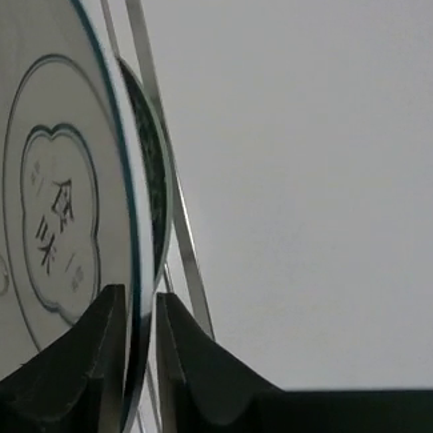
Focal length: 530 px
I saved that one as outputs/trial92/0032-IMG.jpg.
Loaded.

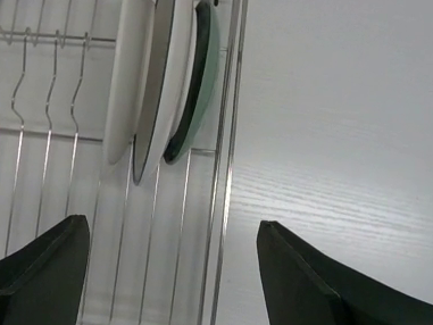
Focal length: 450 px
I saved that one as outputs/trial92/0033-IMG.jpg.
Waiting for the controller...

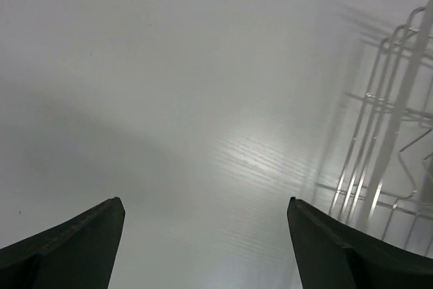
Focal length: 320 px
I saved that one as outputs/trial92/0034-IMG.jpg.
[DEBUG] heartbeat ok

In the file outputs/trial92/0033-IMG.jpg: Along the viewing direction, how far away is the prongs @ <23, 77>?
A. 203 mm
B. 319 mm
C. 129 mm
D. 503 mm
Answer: D
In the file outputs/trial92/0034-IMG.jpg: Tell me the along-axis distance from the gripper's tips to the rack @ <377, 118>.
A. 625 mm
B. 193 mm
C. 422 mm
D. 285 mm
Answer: B
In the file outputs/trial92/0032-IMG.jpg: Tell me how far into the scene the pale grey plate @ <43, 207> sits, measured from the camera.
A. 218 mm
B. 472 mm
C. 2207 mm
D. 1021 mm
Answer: A
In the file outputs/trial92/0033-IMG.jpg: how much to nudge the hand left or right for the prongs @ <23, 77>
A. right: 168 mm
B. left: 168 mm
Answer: B
